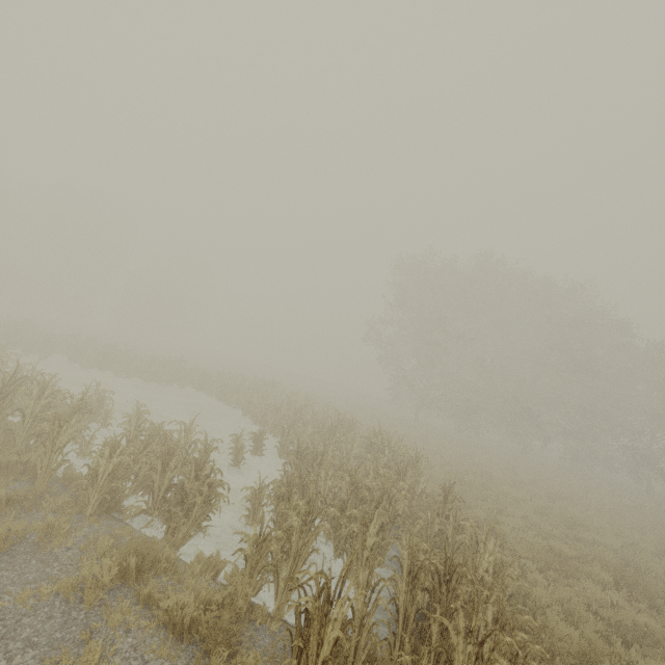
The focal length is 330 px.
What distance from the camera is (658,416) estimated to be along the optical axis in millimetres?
23422

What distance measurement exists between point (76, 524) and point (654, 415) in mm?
32766

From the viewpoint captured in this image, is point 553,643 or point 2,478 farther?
point 2,478

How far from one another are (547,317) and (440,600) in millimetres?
28391

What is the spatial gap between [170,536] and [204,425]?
11.4m

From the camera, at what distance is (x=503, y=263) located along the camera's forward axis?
97.2 ft

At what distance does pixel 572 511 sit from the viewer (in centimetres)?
1449

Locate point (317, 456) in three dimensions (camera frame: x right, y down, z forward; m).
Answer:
(-0.47, 3.86, 10.33)

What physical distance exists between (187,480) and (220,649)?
358 cm

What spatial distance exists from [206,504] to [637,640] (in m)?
9.10

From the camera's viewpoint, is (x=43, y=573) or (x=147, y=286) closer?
(x=43, y=573)

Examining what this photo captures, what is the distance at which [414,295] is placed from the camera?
1224 inches

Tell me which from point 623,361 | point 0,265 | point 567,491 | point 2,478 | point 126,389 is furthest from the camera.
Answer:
point 0,265

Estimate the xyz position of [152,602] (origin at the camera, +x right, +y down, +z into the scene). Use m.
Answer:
(-2.50, 3.74, 4.61)

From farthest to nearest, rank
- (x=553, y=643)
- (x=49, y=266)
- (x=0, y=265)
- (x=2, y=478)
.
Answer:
(x=49, y=266) > (x=0, y=265) > (x=2, y=478) > (x=553, y=643)

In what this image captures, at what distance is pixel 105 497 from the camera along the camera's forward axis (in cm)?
657

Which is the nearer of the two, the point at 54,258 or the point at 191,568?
the point at 191,568

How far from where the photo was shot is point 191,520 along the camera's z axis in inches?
256

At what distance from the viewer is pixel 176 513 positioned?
6.87 m

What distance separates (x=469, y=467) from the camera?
17.3m
